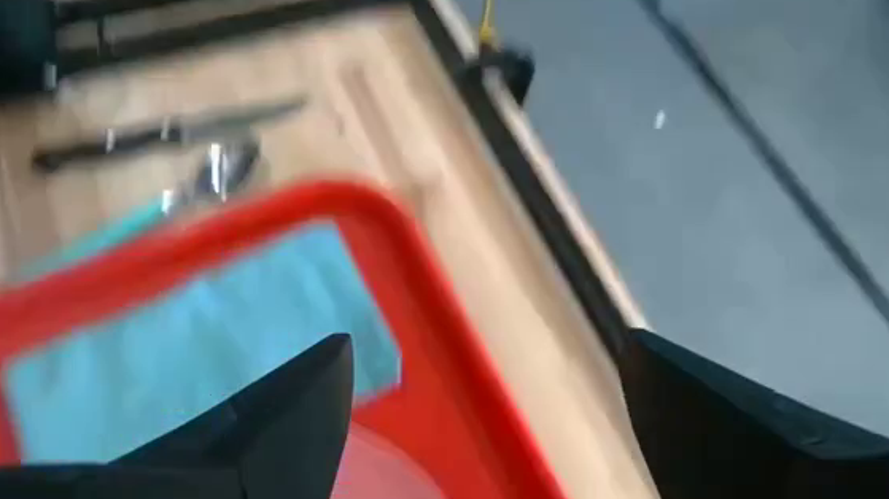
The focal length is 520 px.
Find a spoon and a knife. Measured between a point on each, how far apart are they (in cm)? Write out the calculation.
Spoon: pixel (231, 158), depth ≈ 40.9 cm
Knife: pixel (121, 142), depth ≈ 40.1 cm
Difference in the image plane ≈ 8.4 cm
Depth difference = 40.9 − 40.1 = 0.8 cm
Total distance = √(difference in the image plane² + depth difference²) = √(8.4² + 0.8²) = 8.4 cm
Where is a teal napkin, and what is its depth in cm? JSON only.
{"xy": [121, 380], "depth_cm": 32.9}
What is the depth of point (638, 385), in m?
0.096
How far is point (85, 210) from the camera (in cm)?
37.9
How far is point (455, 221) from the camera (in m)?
0.419
